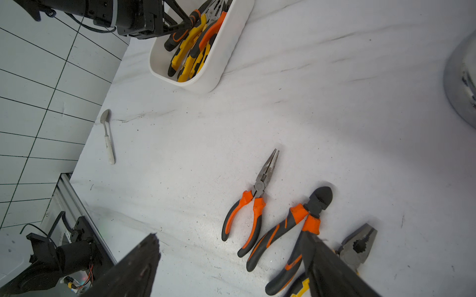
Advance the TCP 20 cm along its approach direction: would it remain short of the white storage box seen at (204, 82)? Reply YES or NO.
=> YES
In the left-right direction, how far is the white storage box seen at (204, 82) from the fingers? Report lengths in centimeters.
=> Left 5.1 cm
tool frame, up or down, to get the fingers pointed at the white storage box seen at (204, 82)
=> Up
